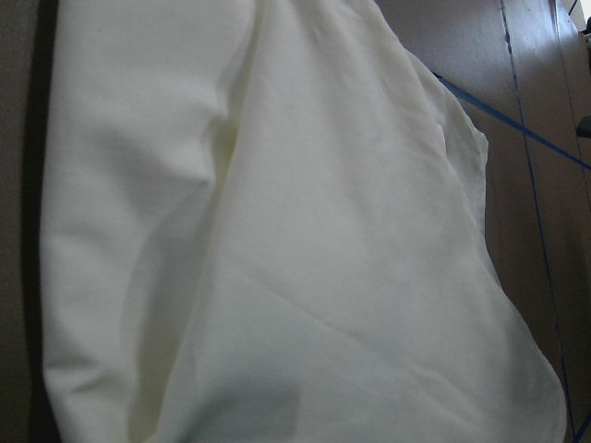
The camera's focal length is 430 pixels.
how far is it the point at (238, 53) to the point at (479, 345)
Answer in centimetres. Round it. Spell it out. Twenty-seven centimetres.
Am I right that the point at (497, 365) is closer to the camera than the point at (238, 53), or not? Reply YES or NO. NO.
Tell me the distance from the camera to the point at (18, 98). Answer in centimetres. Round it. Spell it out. Fourteen centimetres.
